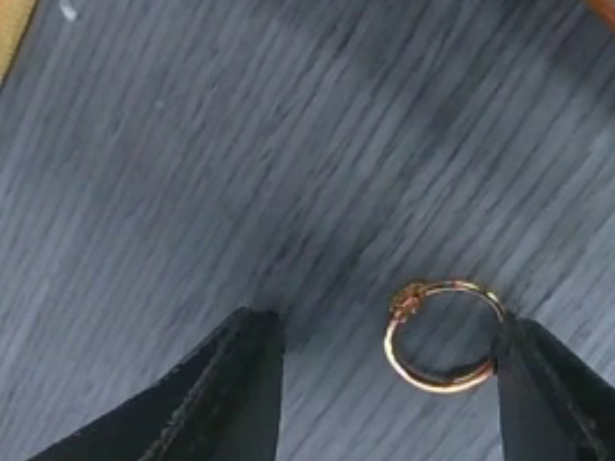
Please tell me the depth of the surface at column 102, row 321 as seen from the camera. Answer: 6.2in
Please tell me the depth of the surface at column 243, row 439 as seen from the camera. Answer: 4.4in
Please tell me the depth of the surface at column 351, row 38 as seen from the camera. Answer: 5.2in
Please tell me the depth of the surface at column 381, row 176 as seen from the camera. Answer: 5.6in
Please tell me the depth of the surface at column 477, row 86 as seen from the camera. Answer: 5.2in
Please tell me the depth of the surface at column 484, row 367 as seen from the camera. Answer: 6.0in
